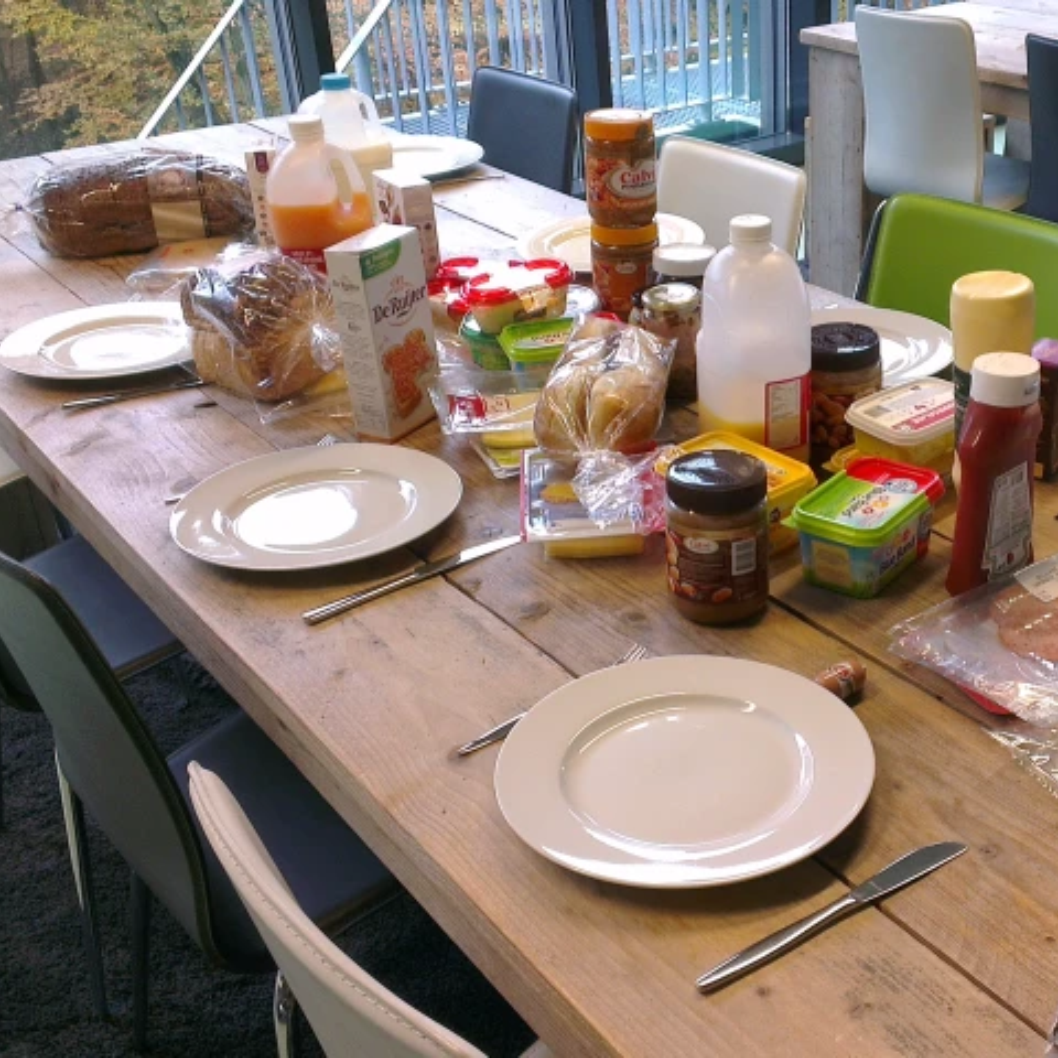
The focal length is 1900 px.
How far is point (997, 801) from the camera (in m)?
1.380
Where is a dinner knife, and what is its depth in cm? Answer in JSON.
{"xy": [834, 913], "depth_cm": 128.1}
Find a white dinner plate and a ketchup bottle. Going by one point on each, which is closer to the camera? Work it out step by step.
White dinner plate: pixel (684, 772), depth ≈ 139.4 cm
Ketchup bottle: pixel (995, 470), depth ≈ 154.0 cm
Depths: 139.4 < 154.0
Closer to the camera: white dinner plate
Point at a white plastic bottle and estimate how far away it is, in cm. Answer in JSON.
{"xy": [754, 342], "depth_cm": 174.0}
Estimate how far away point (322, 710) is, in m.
1.494
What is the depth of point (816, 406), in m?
1.801
